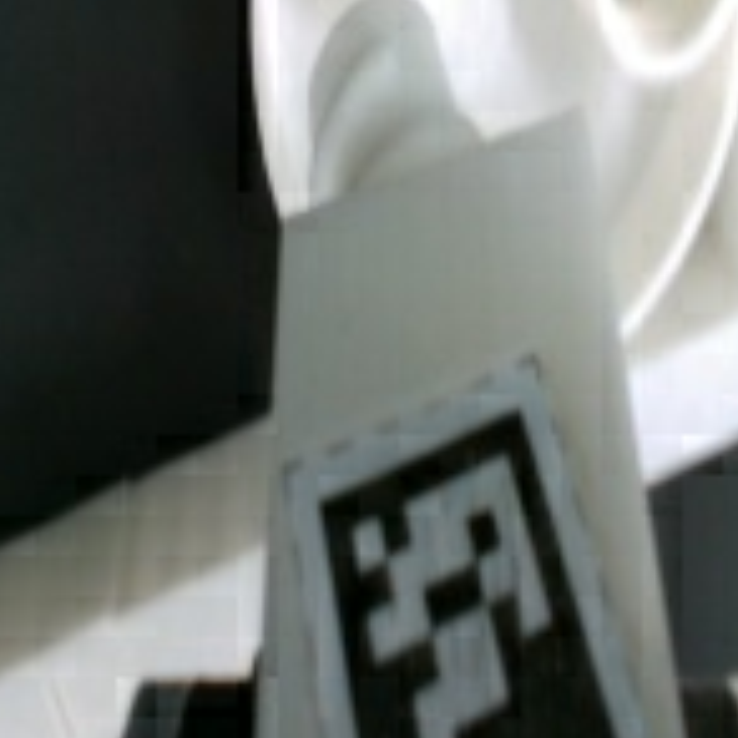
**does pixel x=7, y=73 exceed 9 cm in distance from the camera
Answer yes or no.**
Yes

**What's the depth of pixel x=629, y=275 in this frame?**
17.7 cm

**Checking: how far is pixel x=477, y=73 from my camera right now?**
18.0 cm

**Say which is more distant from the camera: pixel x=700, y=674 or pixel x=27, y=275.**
Pixel x=700, y=674

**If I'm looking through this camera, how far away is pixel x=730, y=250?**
18.1 cm

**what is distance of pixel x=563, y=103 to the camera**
18.4 cm

